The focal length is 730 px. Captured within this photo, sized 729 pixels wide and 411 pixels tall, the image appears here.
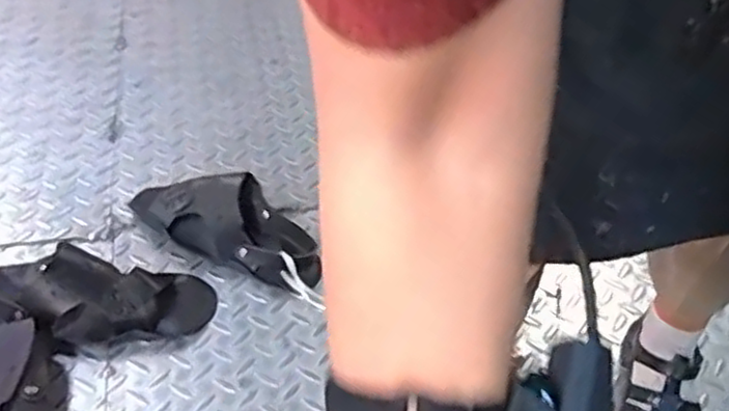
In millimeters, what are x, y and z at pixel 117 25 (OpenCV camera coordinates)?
(-435, -312, 1351)

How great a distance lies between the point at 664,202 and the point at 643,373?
0.338 metres

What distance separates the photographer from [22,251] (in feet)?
3.003

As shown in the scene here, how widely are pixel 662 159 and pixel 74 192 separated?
2.569 feet

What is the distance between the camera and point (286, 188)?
40.70 inches

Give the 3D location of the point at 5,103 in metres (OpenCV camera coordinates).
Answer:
(-0.550, -0.151, 1.166)

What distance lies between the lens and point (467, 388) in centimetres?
24.8

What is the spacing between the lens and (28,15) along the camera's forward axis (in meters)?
1.350

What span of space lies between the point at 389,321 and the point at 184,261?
71.5cm

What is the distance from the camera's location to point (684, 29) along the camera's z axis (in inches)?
17.23

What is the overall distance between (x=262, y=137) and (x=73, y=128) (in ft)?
0.926

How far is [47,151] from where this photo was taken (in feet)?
3.524

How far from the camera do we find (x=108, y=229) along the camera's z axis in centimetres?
95.6

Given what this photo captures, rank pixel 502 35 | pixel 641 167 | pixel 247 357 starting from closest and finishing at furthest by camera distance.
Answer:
pixel 502 35 → pixel 641 167 → pixel 247 357

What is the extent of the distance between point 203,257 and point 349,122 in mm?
715

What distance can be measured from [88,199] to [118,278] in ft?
0.685

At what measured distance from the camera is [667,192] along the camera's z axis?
49.5cm

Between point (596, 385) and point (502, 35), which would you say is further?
point (596, 385)

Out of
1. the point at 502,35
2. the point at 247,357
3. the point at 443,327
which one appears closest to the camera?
the point at 502,35

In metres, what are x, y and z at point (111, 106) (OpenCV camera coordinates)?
(-0.389, -0.147, 1.162)

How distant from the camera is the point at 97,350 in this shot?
80.2 cm

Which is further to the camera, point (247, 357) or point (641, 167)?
point (247, 357)
